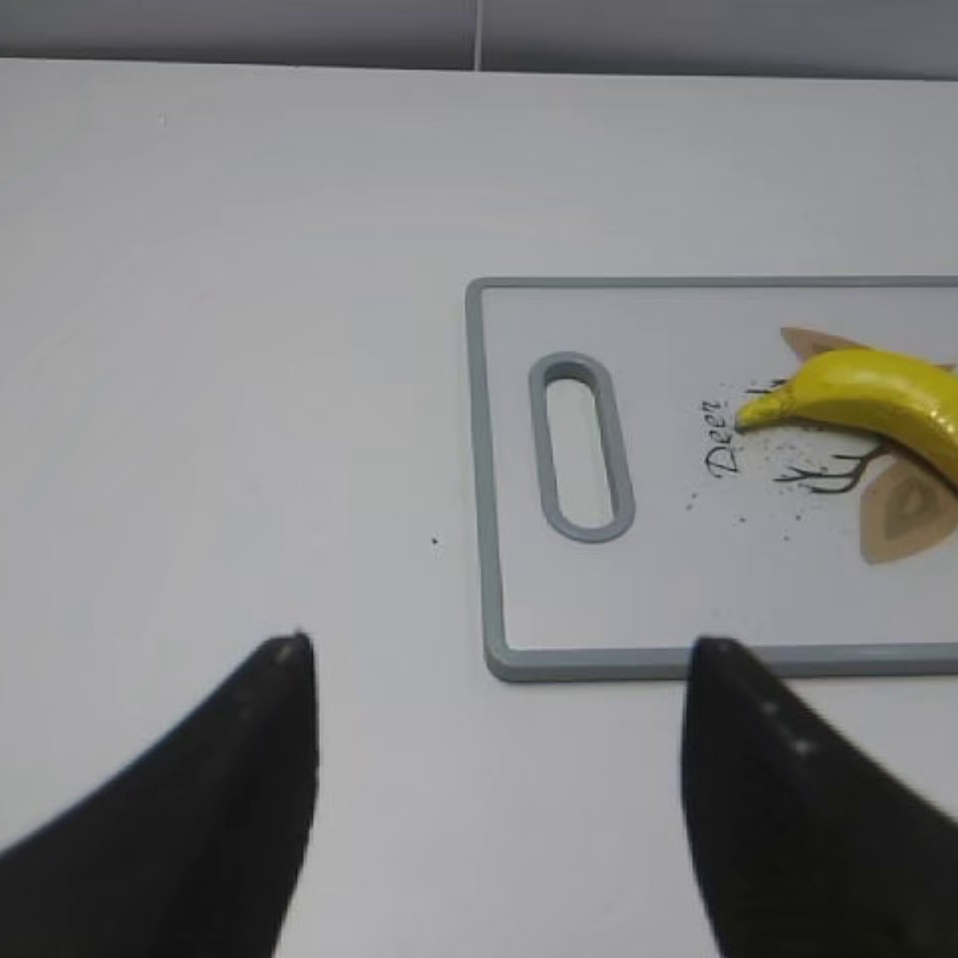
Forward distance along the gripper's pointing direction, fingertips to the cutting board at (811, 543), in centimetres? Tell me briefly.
27.1 cm from the fingertips.
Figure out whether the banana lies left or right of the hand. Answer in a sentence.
It's right for the banana.
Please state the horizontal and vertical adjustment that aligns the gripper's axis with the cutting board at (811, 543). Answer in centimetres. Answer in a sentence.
It's 13.4 cm to the right and 10.8 cm down.
